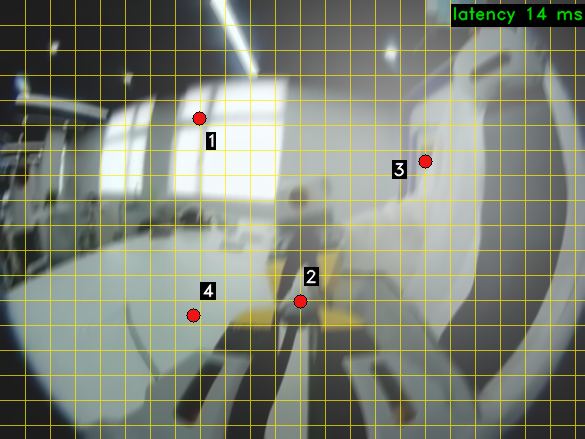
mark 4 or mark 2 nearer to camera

mark 2

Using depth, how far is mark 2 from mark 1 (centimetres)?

296.4

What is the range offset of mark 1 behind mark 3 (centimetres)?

63.4

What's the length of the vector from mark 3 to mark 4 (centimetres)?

220.3

